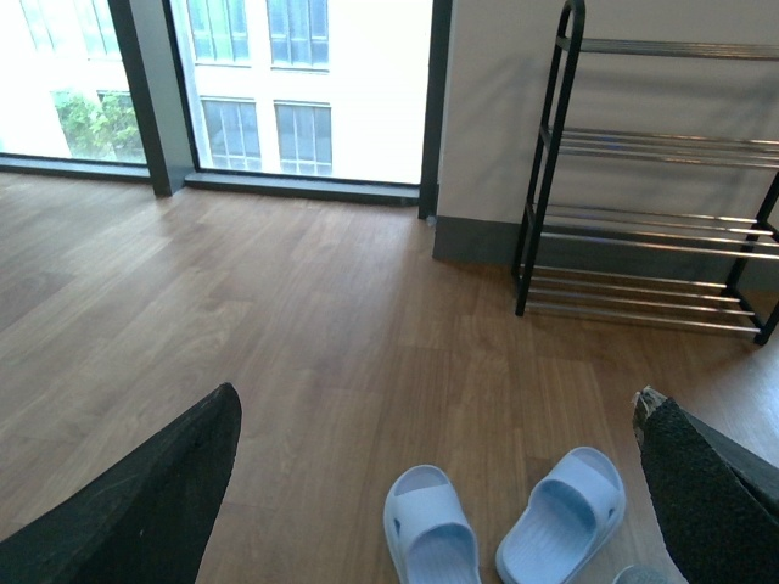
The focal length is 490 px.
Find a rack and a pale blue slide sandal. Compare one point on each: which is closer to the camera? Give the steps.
Rack: pixel (704, 304), depth ≈ 108.7 cm
Pale blue slide sandal: pixel (431, 540), depth ≈ 56.4 cm
Comparison: 56.4 < 108.7
Closer to the camera: pale blue slide sandal
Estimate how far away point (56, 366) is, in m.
0.871
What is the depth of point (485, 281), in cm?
115.5
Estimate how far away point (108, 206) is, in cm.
152.9
